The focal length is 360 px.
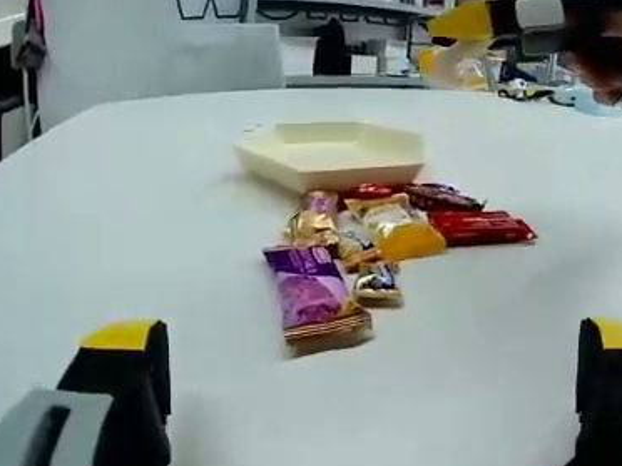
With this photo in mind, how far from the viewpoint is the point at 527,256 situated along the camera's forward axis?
225 mm

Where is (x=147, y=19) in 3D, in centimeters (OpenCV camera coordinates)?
(-130.0, -148.9, 207.6)

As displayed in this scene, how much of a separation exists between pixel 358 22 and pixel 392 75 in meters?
0.631

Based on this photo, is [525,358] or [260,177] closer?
[525,358]

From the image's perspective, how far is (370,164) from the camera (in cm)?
40.0

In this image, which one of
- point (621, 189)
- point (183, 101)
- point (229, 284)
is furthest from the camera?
point (183, 101)

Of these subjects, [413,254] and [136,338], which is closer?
[136,338]

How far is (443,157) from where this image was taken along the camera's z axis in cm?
44.1

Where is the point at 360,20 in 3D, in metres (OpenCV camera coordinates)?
(0.364, -1.746, 2.522)

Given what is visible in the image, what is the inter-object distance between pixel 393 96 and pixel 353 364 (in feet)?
3.396

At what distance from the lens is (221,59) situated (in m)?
1.171

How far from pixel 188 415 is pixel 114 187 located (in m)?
0.294

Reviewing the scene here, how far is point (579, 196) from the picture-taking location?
31.5 centimetres

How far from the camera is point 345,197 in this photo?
0.290 metres

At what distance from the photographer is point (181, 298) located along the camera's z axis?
0.199m

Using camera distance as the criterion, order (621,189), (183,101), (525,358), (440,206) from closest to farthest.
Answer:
(525,358) < (440,206) < (621,189) < (183,101)

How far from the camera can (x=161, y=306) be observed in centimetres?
19.1

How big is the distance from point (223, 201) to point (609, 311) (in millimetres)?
319

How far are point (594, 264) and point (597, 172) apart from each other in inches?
11.71

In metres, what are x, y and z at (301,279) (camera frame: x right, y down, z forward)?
(-0.005, 0.025, 0.188)

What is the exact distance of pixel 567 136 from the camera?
0.599m

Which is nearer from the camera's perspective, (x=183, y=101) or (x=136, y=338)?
(x=136, y=338)

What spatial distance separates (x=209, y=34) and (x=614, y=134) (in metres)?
1.398
